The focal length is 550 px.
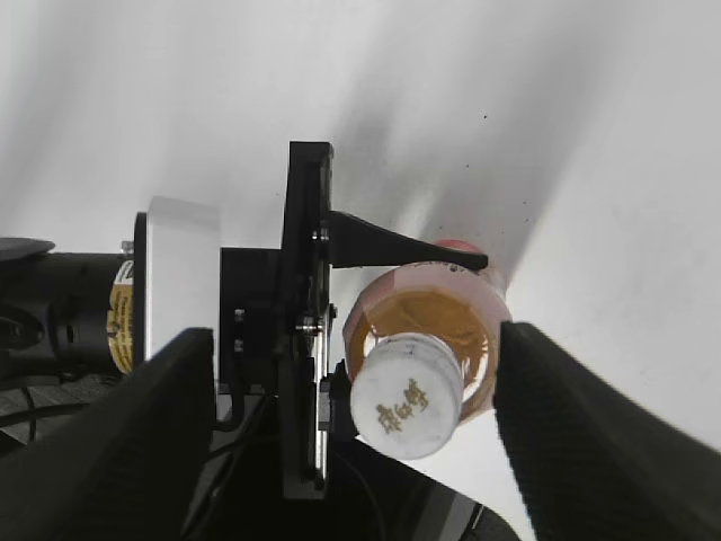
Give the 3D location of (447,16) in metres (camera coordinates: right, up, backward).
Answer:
(0.052, 0.143, -0.340)

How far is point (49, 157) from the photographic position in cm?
41.7

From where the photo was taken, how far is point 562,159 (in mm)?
332

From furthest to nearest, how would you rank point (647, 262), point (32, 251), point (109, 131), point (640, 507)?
point (109, 131)
point (647, 262)
point (32, 251)
point (640, 507)

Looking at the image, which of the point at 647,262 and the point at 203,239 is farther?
the point at 647,262

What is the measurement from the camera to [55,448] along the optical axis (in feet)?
0.245

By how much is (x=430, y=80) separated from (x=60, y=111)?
0.273 m

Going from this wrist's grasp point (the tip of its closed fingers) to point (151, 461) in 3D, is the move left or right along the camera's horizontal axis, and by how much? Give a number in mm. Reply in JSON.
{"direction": "left", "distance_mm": 32}

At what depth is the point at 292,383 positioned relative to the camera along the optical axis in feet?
0.721

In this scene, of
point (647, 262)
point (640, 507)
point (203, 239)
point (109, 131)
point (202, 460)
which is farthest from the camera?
point (109, 131)

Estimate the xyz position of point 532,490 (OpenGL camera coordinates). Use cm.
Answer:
(3.1, -4.4, -10.2)

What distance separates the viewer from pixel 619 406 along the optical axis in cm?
8.5

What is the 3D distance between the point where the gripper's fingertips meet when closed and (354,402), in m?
0.024

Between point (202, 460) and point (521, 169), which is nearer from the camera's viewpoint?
point (202, 460)

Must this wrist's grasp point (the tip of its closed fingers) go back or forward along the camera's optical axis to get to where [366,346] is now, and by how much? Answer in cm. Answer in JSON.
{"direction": "forward", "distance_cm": 5.7}

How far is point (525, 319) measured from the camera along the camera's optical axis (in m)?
0.346

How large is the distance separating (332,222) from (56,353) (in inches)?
4.95

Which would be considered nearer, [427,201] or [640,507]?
[640,507]

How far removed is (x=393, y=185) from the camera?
358 mm

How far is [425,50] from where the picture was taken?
345 mm

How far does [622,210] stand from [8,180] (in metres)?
0.437

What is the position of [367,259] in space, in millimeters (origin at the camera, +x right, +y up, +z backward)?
(2, -4, -227)

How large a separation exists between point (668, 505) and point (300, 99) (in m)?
0.340

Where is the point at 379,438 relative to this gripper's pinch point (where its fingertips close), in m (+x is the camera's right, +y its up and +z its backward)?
(0.005, -0.022, -0.017)

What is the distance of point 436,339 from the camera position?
151 mm

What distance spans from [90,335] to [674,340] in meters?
0.309

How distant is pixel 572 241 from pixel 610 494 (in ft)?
0.922
